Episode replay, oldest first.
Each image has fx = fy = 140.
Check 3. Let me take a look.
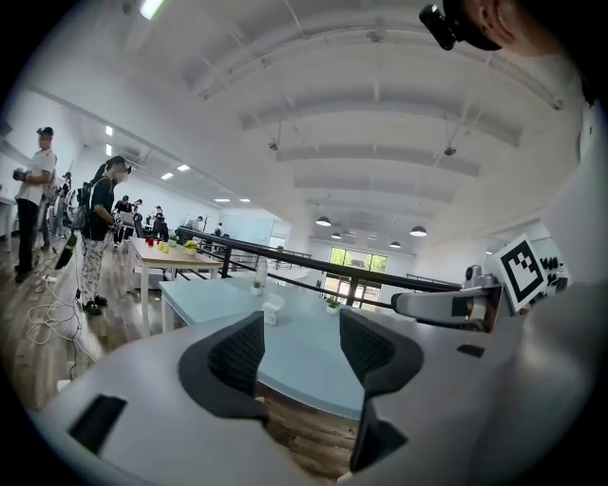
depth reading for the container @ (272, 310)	1.7 ft
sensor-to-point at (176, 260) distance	3.3 ft
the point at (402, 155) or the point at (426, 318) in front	the point at (426, 318)
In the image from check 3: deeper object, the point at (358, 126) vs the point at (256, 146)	the point at (256, 146)
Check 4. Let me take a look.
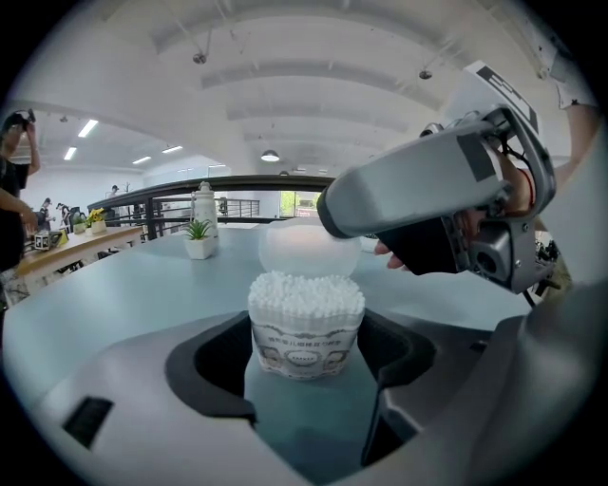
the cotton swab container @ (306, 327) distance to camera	0.2 ft
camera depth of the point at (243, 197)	18.7 ft
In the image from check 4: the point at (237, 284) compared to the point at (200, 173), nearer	the point at (237, 284)
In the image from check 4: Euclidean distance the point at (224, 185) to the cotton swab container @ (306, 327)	2.7 ft
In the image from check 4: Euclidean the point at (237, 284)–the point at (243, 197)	20.8 ft
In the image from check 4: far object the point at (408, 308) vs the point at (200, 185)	the point at (200, 185)
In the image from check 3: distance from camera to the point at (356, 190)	15.0 ft
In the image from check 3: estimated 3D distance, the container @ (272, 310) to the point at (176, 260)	3.6 ft
